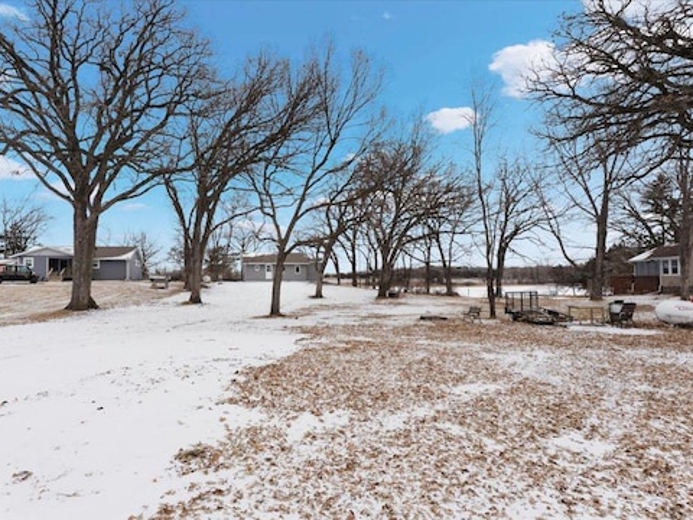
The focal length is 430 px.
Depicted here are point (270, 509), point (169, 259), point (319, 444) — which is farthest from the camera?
point (169, 259)

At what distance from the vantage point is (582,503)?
143 inches

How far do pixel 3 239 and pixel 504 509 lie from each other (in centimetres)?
6862

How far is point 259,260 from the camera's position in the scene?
54.8 metres

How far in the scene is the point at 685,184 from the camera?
24024 mm

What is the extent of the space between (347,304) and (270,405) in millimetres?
18901

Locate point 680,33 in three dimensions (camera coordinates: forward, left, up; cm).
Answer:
(1320, -936, 640)

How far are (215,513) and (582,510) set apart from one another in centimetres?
284

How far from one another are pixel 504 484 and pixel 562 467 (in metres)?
0.75

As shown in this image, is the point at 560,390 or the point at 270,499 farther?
the point at 560,390

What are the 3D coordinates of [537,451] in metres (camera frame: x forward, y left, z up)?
(4.59, -1.92, -1.94)

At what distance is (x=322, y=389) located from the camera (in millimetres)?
6387

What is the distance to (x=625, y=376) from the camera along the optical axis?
25.5 ft

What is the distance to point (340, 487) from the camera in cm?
369

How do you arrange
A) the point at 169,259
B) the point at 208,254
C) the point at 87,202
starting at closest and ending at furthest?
the point at 87,202 → the point at 208,254 → the point at 169,259

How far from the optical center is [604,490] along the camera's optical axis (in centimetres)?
386

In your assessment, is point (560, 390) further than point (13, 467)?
Yes

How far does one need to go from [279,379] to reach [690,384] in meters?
6.44

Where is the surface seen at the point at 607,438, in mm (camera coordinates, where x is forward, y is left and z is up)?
(4993, -2801, -1939)

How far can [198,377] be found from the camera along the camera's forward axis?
6534mm

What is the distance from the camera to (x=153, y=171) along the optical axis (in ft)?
48.9

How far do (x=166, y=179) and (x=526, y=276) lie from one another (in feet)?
255

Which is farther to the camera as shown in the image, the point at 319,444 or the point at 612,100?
the point at 612,100
